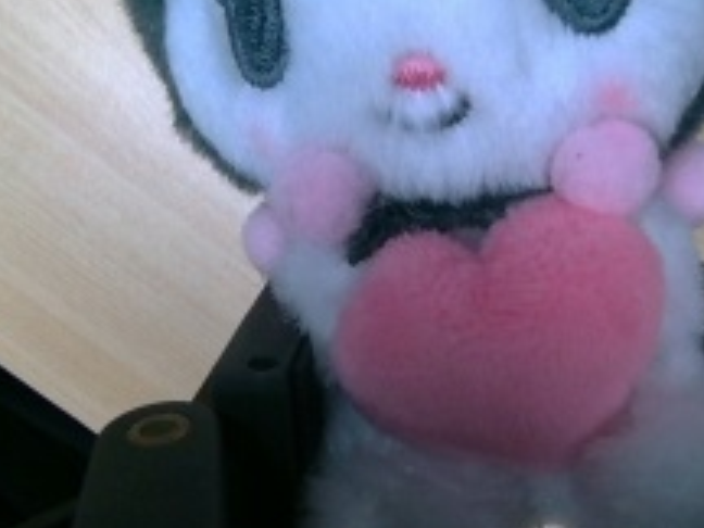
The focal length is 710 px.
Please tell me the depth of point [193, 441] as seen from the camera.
roughly 7.0 cm
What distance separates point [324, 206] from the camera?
roughly 6.6 cm
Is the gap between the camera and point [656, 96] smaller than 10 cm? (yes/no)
yes
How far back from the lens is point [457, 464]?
roughly 7.0 cm
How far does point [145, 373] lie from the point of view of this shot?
roughly 26.8 cm
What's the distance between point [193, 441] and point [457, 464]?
roughly 2.6 cm
